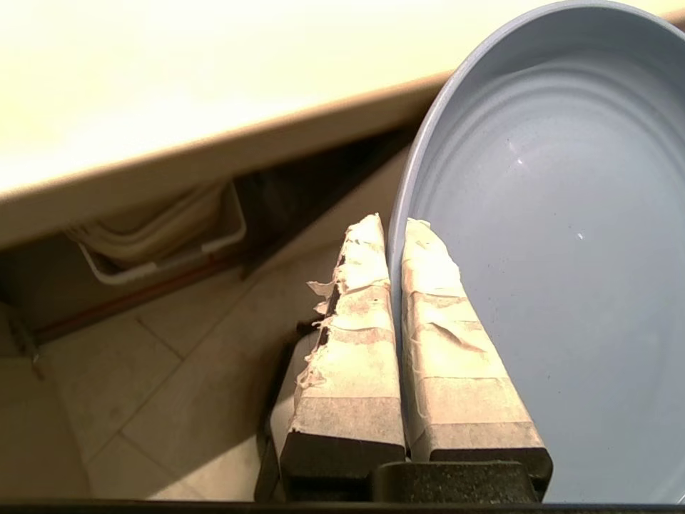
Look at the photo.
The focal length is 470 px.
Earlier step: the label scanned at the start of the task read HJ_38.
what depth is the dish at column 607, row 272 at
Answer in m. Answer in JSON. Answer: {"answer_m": 0.169}
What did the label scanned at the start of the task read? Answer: HJ_38
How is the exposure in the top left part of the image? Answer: Very bright and overexposed
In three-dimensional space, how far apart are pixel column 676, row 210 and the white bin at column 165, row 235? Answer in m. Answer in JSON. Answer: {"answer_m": 0.651}
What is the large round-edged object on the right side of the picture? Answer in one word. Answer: Dish
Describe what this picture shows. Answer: A gripper with tape-wrapped fingers is at the rim of a blue-grey dish beside a pale surface, with a tiled floor and a white bin below.
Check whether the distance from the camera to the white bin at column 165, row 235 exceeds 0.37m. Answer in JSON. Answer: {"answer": true}
